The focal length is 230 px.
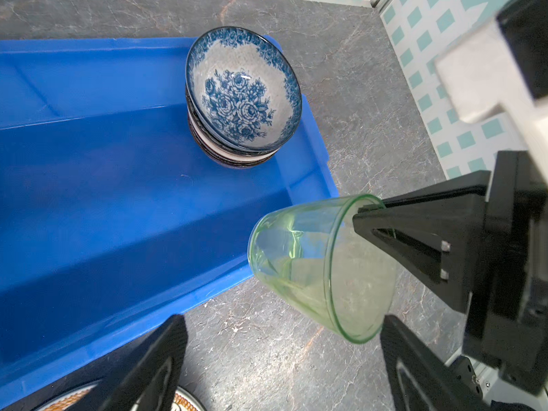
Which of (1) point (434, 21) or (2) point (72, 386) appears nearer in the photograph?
(2) point (72, 386)

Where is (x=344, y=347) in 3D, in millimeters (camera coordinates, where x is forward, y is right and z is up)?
(343, 105, -196)

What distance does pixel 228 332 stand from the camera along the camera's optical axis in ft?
0.963

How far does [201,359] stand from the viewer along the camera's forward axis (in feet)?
0.913

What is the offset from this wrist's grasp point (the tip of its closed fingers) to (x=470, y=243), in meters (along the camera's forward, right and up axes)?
(0.011, 0.091, 0.031)

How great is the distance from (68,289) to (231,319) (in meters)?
0.173

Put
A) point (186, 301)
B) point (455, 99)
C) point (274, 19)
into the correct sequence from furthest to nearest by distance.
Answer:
point (274, 19) > point (186, 301) > point (455, 99)

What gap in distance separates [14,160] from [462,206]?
15.51 inches

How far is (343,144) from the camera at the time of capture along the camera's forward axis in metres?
0.419

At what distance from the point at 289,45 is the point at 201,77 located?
0.269 metres

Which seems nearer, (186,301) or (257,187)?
(186,301)

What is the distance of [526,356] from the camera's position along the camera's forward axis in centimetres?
9.1

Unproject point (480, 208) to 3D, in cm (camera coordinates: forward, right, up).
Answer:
(10.7, 9.9, -0.1)

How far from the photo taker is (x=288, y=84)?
0.253 meters

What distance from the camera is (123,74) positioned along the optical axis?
0.799 ft

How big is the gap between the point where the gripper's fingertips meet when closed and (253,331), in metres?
0.235

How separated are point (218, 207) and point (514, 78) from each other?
289 mm

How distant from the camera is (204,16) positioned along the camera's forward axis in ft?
1.219

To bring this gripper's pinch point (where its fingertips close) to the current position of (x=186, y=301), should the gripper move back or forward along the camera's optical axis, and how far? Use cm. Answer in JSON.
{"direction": "forward", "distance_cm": 10.1}

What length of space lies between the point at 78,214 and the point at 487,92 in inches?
13.60

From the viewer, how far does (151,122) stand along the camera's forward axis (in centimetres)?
30.4

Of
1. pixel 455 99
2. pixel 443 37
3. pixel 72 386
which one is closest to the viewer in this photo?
pixel 455 99

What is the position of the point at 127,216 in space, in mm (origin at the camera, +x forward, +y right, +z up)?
(275, -171, -11)

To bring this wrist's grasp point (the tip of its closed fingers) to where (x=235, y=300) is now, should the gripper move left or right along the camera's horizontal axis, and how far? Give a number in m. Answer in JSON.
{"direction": "left", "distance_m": 0.052}

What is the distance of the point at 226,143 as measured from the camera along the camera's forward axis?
218 millimetres

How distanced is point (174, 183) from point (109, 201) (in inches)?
2.79

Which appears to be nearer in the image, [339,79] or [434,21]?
[339,79]
